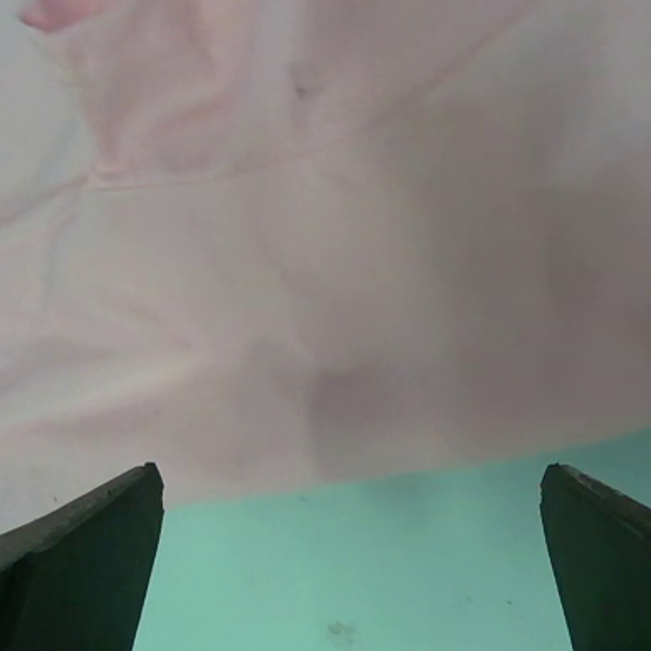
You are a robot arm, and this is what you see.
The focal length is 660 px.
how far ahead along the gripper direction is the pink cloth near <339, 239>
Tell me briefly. Roughly 9.4cm.
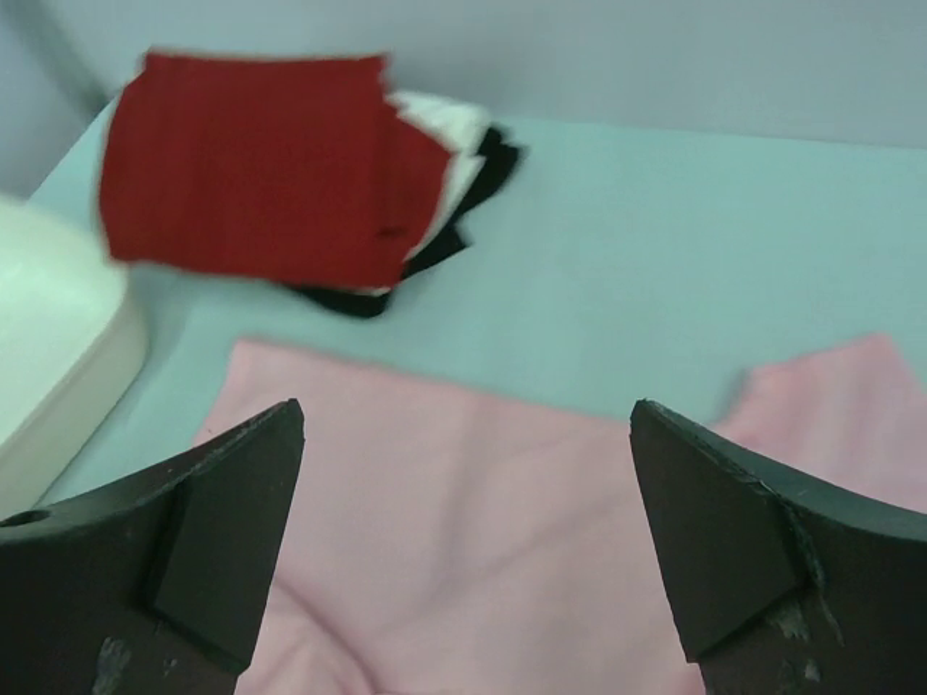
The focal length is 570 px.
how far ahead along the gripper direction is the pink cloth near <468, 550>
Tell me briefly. Roughly 4.9cm.
